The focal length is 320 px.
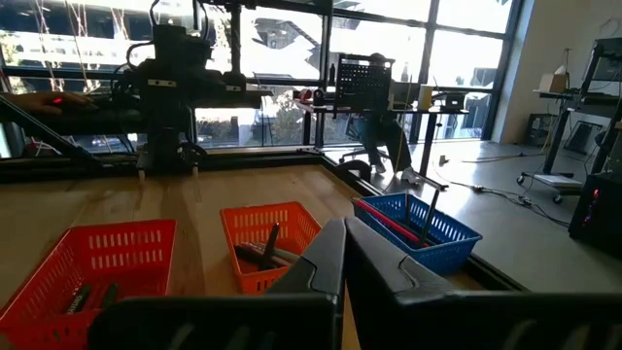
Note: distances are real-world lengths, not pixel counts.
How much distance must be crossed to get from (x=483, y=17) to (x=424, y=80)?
1.270 m

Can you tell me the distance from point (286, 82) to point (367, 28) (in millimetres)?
1218

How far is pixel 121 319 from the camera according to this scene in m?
0.035

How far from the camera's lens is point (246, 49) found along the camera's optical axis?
11.079 ft

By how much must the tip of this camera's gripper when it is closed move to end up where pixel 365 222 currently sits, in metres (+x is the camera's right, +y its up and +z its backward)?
(0.060, -0.049, -0.348)

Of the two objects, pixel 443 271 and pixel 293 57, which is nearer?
pixel 443 271

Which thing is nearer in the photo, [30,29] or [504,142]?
[30,29]

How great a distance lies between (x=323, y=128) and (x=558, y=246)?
2.573 meters

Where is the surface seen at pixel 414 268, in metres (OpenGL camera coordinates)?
(0.021, -0.020, -0.068)

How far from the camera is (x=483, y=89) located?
475.2 cm

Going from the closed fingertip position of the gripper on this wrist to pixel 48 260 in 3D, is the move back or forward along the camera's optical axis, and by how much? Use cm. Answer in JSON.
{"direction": "forward", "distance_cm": 18.5}

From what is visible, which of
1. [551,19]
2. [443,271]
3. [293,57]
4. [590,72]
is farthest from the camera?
[551,19]

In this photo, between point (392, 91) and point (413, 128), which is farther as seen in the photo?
point (413, 128)

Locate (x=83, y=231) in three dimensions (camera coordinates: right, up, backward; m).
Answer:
(-0.261, -0.063, -0.346)

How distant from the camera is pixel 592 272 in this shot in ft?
6.174

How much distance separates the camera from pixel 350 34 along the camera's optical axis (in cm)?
372.3

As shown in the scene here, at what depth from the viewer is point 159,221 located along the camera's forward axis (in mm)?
374

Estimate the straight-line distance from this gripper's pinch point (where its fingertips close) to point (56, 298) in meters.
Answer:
0.335

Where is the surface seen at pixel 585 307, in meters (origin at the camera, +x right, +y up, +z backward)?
(0.030, -0.015, -0.035)

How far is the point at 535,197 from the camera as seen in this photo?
9.903 feet

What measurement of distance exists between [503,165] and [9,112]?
14.905 ft

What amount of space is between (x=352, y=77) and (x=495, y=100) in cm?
362.5

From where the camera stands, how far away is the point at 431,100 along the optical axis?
2.904m

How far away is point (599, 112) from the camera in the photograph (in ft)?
8.886

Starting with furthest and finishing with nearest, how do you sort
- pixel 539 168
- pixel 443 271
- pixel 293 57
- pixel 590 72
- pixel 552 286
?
pixel 539 168 → pixel 293 57 → pixel 590 72 → pixel 552 286 → pixel 443 271

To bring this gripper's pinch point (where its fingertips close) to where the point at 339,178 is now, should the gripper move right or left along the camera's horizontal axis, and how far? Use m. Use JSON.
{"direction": "right", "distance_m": 0.041}

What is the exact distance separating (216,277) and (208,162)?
0.406 meters
